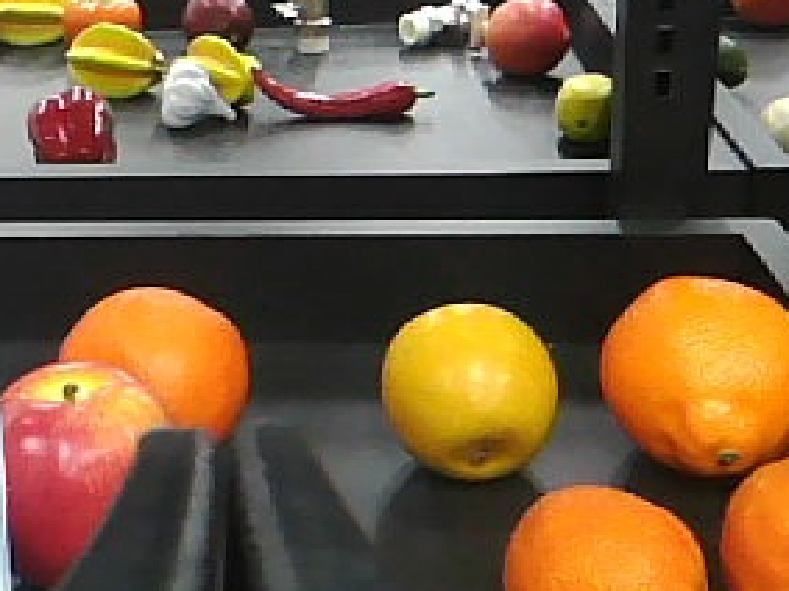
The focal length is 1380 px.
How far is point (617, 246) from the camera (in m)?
0.785
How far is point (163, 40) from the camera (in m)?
1.542
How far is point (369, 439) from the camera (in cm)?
71.6
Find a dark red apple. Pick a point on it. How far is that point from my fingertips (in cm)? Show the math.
Where the fingertips would meet: pixel (211, 531), depth ≈ 12.0 cm
Dark red apple: pixel (213, 9), depth ≈ 143.3 cm
Ahead = object depth - fingertip depth = 143.3 - 12.0 = 131.3 cm
Right of the fingertips ≈ 0.3 cm
Down from the fingertips ≈ -21.4 cm
Total distance = sqrt(ahead^2 + right^2 + down^2) = sqrt(131.3^2 + 0.3^2 + (-21.4)^2) = 133.0 cm
